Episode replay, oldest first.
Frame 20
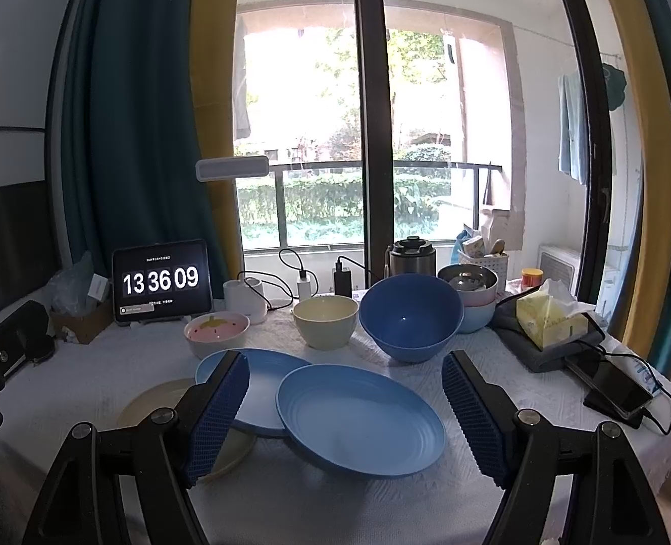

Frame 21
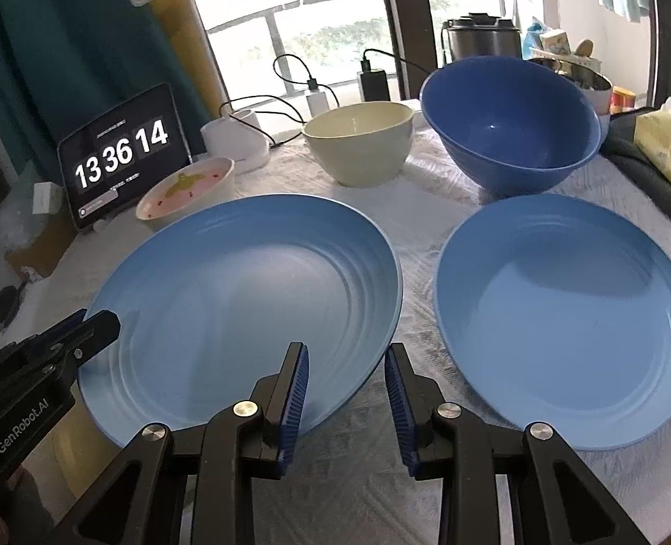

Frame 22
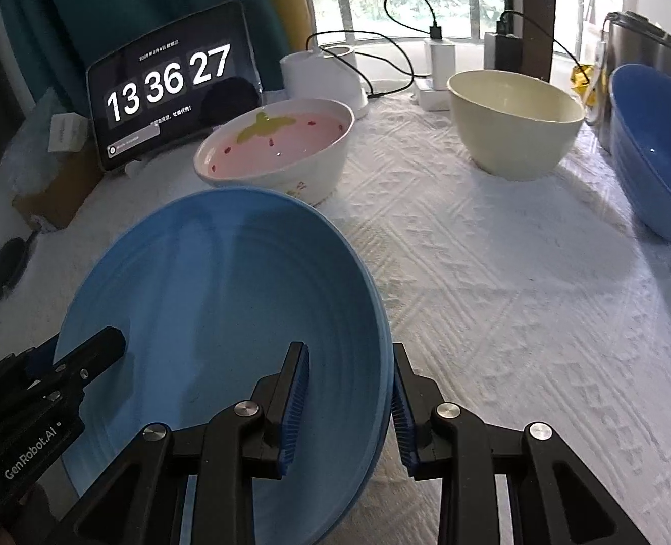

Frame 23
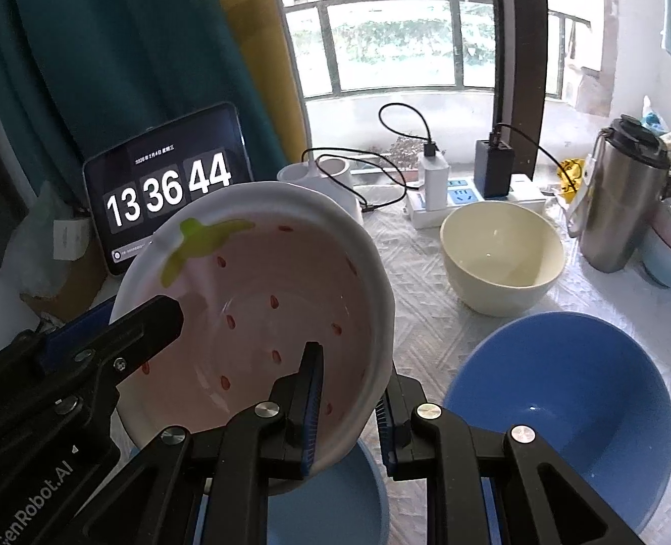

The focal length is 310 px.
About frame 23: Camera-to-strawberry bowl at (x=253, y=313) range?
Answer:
15 centimeters.
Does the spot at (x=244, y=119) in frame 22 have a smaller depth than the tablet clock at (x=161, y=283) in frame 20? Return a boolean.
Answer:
True
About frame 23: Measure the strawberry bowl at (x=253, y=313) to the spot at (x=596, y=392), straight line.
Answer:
24 centimeters.
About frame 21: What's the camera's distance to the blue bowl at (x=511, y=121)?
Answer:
25 centimeters.
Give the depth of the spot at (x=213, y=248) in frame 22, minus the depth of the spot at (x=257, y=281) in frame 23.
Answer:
3 centimeters.
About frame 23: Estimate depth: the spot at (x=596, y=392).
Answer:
15 centimeters.
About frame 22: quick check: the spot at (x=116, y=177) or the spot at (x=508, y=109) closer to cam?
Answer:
The spot at (x=508, y=109).
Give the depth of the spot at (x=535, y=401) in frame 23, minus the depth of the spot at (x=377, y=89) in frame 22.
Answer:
-17 centimeters.
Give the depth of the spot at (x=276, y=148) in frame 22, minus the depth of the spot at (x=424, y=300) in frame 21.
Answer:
6 centimeters.
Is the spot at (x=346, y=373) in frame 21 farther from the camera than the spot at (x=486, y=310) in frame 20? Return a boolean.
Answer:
False
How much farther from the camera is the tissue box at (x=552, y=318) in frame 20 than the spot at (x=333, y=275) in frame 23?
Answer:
27 centimeters.
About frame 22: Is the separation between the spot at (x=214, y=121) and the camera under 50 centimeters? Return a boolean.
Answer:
True
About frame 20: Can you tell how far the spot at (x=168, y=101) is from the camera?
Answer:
55 centimeters.
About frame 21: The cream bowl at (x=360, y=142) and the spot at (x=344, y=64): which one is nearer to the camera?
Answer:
The cream bowl at (x=360, y=142).
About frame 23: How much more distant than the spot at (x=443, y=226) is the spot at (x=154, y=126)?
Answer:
9 centimeters.
